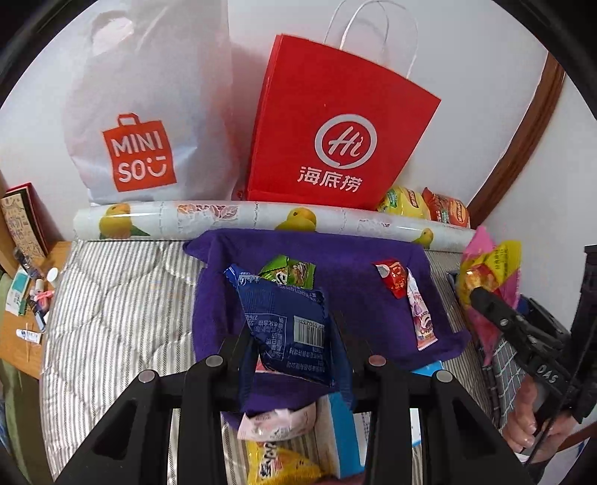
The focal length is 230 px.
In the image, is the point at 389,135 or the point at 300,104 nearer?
the point at 300,104

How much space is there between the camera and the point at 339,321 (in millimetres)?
100

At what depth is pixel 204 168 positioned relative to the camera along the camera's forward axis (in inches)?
9.78

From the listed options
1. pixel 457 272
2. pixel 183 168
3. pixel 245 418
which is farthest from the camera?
pixel 457 272

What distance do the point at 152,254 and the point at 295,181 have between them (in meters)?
0.226

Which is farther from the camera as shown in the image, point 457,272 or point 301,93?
point 457,272

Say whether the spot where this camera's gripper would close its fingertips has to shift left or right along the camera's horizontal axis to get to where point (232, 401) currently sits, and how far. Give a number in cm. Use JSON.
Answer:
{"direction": "left", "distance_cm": 1.9}

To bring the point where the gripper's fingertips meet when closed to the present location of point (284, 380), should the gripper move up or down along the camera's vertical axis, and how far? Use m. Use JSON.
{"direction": "down", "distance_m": 0.090}

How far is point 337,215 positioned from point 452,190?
1.551 ft

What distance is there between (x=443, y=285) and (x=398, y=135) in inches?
11.90

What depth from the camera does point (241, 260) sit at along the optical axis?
28.9 centimetres

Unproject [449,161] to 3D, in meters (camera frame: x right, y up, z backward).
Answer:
(0.389, 0.246, -0.441)

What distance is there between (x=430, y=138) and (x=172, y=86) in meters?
0.490

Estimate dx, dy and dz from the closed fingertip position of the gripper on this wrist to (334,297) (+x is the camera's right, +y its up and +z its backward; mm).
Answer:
(53, -17, -171)

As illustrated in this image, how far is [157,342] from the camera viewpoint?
211 mm

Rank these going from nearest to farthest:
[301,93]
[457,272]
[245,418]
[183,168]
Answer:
[245,418]
[301,93]
[183,168]
[457,272]

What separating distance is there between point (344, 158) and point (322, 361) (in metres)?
0.271

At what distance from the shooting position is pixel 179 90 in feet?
0.501

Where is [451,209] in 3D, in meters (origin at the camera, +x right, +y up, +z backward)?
(0.411, 0.129, -0.489)

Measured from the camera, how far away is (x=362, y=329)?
28.4 centimetres

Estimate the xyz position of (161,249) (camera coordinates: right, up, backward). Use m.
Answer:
(-0.185, 0.014, -0.280)

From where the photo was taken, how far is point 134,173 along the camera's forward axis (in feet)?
0.701

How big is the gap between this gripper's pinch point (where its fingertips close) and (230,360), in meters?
0.061

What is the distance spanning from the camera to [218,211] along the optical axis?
26.6 centimetres

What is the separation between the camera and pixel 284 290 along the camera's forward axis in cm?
10.2

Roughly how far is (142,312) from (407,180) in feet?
1.893

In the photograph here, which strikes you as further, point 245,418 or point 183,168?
point 183,168
